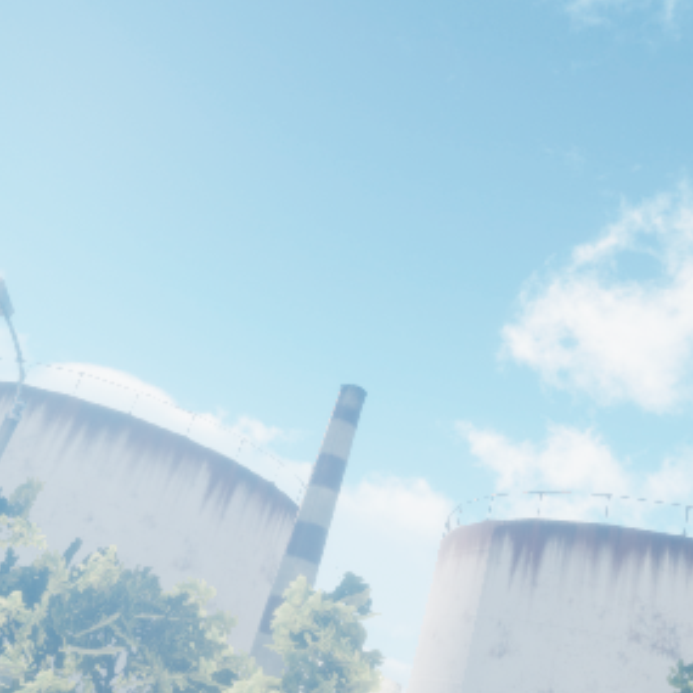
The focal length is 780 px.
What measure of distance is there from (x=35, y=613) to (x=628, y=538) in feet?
225

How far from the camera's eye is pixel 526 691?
7499 cm

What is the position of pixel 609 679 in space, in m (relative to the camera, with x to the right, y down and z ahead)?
(23.66, 30.47, 71.72)

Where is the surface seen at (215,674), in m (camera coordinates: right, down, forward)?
(-3.65, 9.11, 21.50)

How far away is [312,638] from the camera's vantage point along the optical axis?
19.3m

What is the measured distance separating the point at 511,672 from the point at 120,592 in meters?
65.6

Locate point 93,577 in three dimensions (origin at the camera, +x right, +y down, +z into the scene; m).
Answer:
(-6.95, 6.40, 21.25)

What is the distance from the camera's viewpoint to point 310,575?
77.0 m

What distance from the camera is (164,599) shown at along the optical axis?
20.6 m

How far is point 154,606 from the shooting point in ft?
66.6

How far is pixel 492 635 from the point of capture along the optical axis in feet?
265

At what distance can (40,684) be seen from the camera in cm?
1927

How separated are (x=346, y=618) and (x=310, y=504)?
61.5 metres

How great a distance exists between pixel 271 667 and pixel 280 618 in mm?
58910

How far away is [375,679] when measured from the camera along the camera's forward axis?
59.6 feet

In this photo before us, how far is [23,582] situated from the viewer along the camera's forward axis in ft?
70.4
